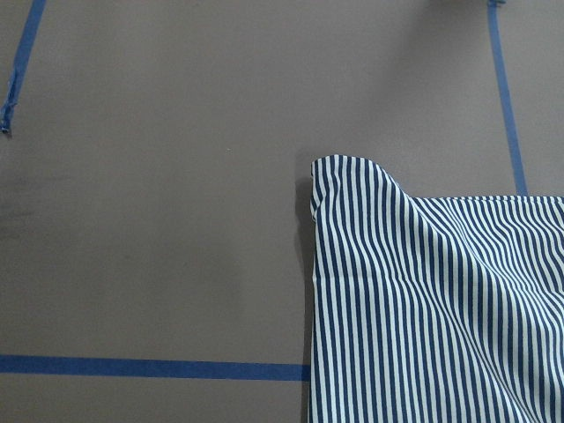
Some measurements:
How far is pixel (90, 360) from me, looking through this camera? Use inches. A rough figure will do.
10 in
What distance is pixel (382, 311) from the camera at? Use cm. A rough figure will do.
28 cm
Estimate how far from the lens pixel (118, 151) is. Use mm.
293 mm
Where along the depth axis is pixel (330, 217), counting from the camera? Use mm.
293 mm
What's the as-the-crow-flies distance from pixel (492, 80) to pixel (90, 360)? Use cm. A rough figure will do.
39 cm
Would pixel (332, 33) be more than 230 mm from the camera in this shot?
Yes
